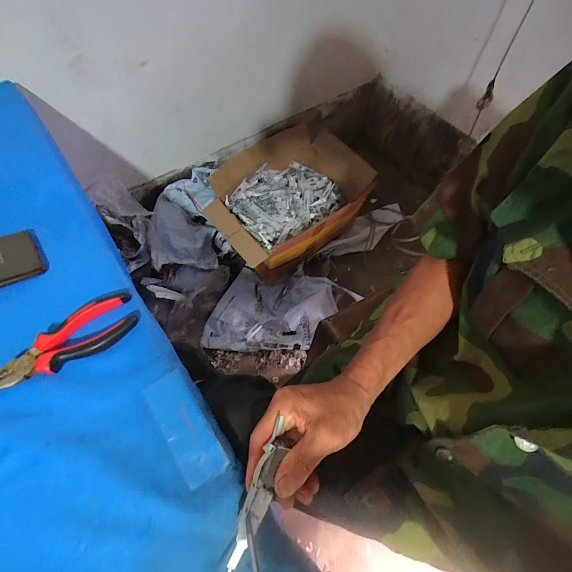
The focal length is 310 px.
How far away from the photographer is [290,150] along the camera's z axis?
42.28 inches

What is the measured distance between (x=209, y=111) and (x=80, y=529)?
1014 millimetres

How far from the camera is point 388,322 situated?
0.355 metres

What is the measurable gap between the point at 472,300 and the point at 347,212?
2.374 ft

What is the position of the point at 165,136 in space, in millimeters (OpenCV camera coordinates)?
(-423, -523, 1100)

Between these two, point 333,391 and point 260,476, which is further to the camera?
point 333,391

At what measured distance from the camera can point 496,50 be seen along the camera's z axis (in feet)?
3.028

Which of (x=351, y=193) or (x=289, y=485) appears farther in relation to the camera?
(x=351, y=193)

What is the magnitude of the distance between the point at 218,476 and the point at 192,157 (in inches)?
47.91

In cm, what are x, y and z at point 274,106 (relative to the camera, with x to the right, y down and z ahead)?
(-3.6, -56.8, 99.3)

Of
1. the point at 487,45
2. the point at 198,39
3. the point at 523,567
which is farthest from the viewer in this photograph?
the point at 487,45

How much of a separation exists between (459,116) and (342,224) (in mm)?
575

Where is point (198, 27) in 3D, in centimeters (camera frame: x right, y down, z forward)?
(-15.2, -44.9, 54.4)

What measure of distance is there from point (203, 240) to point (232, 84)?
436mm

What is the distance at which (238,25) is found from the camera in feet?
1.613

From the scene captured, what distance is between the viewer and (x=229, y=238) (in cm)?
93.4

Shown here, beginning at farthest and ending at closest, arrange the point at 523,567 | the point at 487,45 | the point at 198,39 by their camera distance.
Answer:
the point at 487,45 → the point at 198,39 → the point at 523,567

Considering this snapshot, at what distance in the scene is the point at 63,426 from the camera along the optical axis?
309 mm

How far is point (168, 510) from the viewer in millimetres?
287

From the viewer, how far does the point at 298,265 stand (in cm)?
109.5

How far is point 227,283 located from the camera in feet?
3.462

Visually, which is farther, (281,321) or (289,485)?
(281,321)

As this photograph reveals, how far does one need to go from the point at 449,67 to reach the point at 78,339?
46.08 inches
